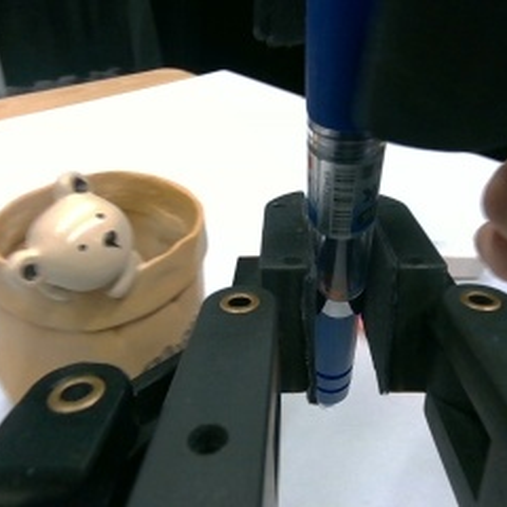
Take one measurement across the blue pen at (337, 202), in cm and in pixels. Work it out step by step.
Actual size ≈ 1.3 cm
Edges: (307, 202), (374, 202)
Size in the image = 374 - 307 = 67 px
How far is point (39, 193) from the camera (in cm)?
17.3
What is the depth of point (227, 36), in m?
1.179
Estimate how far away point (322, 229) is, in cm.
8.8
